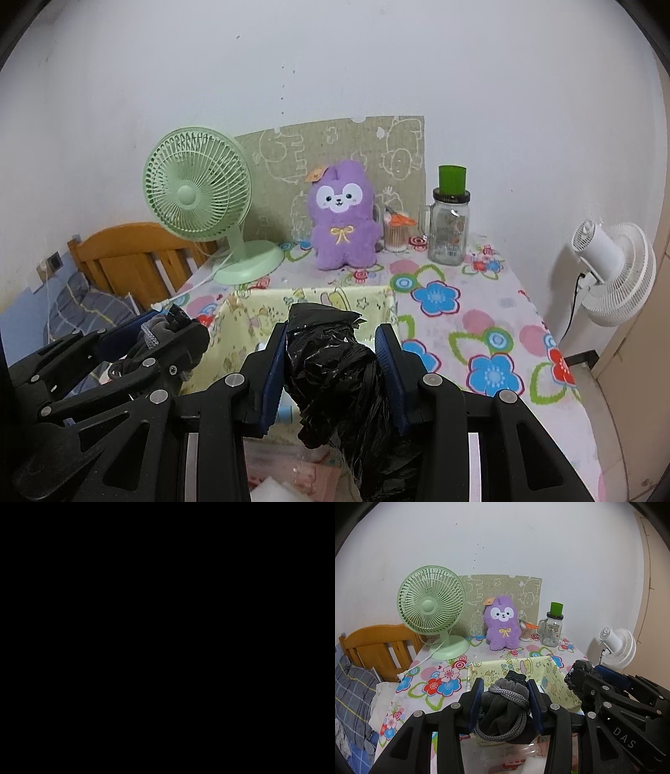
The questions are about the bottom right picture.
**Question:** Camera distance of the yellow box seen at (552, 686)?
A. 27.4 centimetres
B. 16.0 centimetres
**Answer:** A.

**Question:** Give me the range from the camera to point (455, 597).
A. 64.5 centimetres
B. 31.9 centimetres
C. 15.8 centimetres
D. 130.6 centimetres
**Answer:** B.

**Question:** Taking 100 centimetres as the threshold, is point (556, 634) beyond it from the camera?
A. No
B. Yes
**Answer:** A.

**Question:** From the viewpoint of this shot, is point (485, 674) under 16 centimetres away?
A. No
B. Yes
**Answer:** A.

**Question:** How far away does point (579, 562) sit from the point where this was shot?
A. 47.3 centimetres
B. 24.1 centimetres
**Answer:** A.

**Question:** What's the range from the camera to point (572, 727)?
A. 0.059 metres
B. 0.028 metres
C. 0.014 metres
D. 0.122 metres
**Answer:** A.

